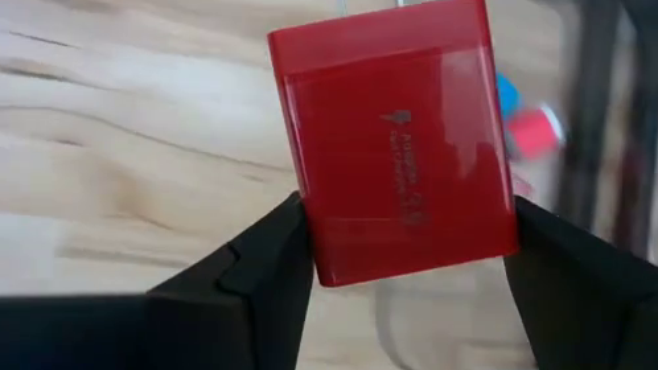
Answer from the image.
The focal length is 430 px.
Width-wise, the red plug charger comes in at 4.3 centimeters.
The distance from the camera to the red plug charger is 8.6 centimeters.
